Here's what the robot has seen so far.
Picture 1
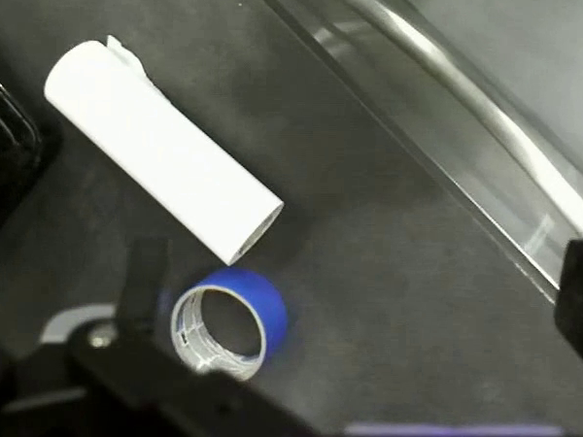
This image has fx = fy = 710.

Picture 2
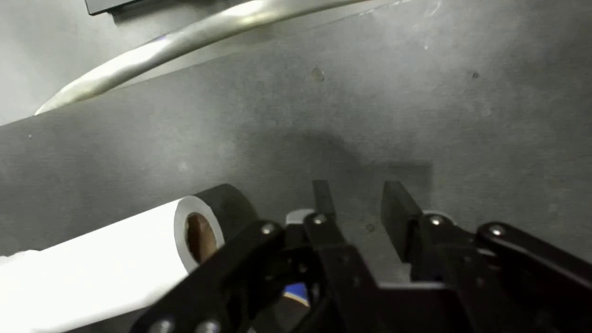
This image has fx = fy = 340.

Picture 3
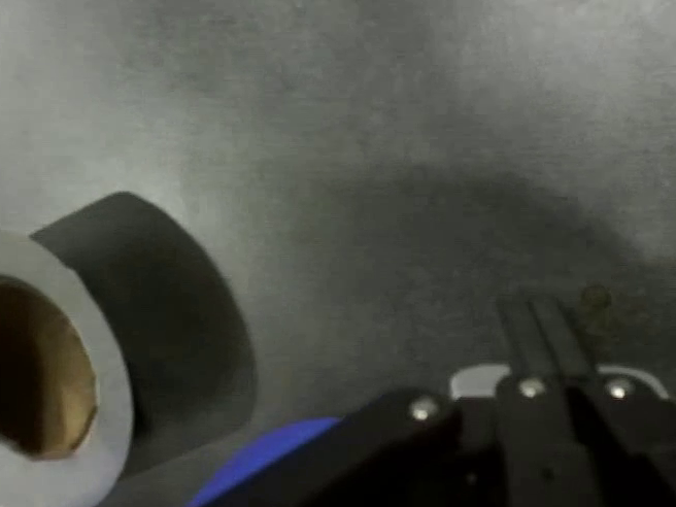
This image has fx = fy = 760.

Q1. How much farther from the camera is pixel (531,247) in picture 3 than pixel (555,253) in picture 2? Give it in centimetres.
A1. 6.0 centimeters

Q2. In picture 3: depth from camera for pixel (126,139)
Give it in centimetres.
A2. around 18.8 centimeters

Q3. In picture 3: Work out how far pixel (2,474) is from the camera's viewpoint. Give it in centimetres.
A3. around 15.0 centimeters

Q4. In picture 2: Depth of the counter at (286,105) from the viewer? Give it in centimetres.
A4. around 25.1 centimeters

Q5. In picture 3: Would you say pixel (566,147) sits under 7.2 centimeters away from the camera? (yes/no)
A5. no

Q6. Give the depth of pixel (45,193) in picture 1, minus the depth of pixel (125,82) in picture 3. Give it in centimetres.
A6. 47.4 centimeters

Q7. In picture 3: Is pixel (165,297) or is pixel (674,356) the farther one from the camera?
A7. pixel (165,297)

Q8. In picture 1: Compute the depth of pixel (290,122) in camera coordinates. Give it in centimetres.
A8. around 56.3 centimeters

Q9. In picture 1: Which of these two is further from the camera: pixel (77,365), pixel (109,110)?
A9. pixel (109,110)

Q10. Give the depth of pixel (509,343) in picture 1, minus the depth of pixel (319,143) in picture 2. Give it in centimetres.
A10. 28.8 centimeters

